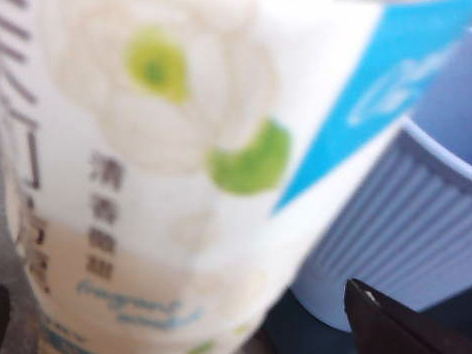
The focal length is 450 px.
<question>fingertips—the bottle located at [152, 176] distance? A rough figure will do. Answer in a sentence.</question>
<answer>The bottle located at [152, 176] is located 3 in from the end effector's fingertips.</answer>
